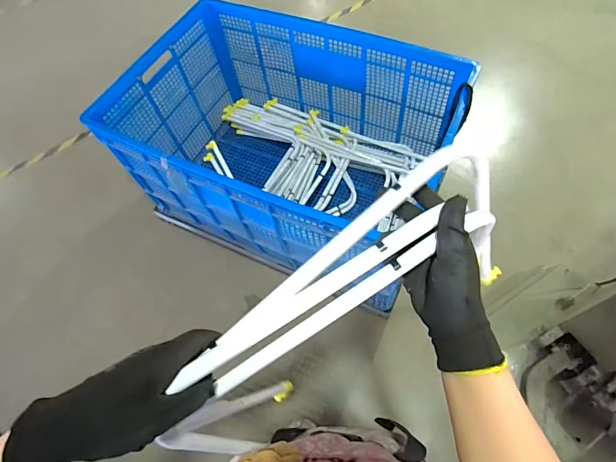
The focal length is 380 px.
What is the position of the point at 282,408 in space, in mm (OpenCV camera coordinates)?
(-83, 604, 1361)

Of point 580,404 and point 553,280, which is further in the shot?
point 553,280

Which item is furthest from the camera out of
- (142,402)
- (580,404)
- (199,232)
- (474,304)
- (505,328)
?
(199,232)

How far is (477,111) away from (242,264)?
1765 millimetres

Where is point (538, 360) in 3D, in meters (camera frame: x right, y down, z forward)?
(0.757, 0.420, 1.252)

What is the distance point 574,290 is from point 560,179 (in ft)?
2.066

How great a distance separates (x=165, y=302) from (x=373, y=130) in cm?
119.7

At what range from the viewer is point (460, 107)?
1.068 metres

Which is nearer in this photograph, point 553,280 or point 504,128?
point 553,280

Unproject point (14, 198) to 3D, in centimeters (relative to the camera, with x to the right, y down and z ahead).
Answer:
(-172.0, -20.0, 232.1)

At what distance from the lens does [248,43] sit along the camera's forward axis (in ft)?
5.021

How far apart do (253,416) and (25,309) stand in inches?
60.61

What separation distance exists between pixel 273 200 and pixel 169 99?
30.16 inches

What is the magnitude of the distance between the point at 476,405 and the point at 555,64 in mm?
2159

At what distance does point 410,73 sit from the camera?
4.194 feet

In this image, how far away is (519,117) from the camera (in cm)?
212.9

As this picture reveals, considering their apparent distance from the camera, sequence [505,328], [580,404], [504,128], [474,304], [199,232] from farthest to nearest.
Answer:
[504,128] → [199,232] → [505,328] → [580,404] → [474,304]

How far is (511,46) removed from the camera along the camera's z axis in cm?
203.5

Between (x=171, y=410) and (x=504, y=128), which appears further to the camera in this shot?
(x=504, y=128)

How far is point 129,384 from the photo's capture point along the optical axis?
307 mm

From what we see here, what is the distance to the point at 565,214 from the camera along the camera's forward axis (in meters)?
1.694

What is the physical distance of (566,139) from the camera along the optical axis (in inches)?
72.09

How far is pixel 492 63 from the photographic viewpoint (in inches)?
85.66
